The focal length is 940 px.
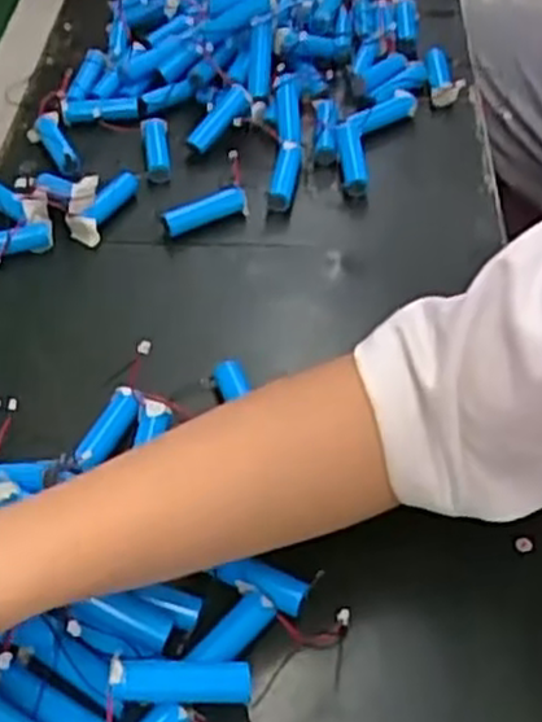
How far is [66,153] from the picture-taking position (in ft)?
1.835

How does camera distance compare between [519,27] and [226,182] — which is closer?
[226,182]

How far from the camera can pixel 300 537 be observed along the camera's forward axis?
1.181 feet

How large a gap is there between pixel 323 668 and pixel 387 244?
9.82 inches

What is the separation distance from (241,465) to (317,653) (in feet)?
0.296

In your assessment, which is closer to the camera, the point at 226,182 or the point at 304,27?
the point at 226,182

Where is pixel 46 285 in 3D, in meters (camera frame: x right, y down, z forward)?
(-0.125, -0.042, 0.511)

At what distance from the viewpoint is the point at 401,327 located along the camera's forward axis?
0.366 m

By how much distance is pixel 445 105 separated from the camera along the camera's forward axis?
23.82 inches

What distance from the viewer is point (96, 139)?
605 millimetres

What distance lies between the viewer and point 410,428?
1.167ft

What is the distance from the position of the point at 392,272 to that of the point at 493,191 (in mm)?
94

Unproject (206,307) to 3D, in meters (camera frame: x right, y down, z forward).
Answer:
(-0.036, -0.029, 0.511)

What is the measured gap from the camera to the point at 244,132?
581 mm

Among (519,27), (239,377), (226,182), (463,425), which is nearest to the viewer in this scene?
(463,425)

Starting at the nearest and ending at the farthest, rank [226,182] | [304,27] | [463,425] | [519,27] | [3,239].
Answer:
1. [463,425]
2. [3,239]
3. [226,182]
4. [304,27]
5. [519,27]

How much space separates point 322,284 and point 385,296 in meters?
0.035

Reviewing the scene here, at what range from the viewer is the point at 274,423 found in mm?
345

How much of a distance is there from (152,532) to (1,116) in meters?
0.400

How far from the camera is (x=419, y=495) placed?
0.366m

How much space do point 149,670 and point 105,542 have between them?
58mm

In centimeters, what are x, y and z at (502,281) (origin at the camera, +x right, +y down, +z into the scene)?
(7.9, -2.7, 33.1)

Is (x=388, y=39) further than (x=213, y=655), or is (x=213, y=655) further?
(x=388, y=39)
